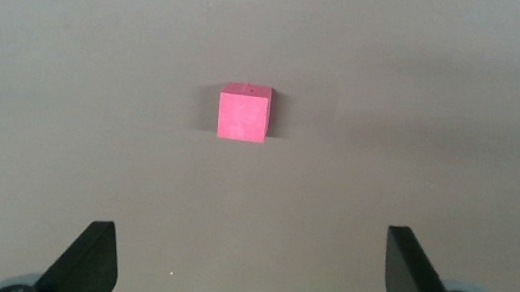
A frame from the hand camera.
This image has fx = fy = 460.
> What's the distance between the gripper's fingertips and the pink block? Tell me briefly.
The pink block lies roughly 405 millimeters from the fingertips.
